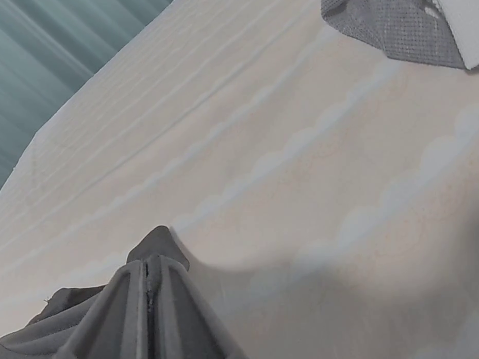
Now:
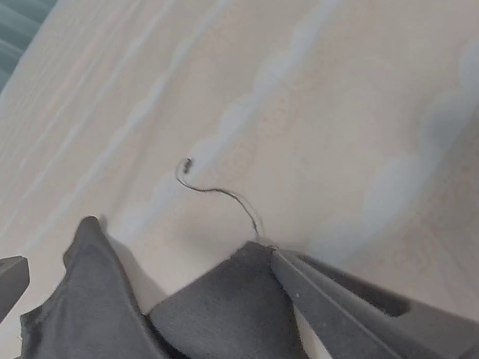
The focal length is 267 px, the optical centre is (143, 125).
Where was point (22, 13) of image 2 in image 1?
[99, 35]
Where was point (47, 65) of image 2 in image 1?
[122, 112]
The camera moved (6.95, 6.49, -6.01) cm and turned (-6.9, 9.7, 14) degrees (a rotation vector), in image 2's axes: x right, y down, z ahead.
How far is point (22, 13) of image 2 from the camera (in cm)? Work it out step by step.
In image 1: (99, 35)
Lens distortion: too large to triangulate
Depth by eye ≈ 132.1 cm
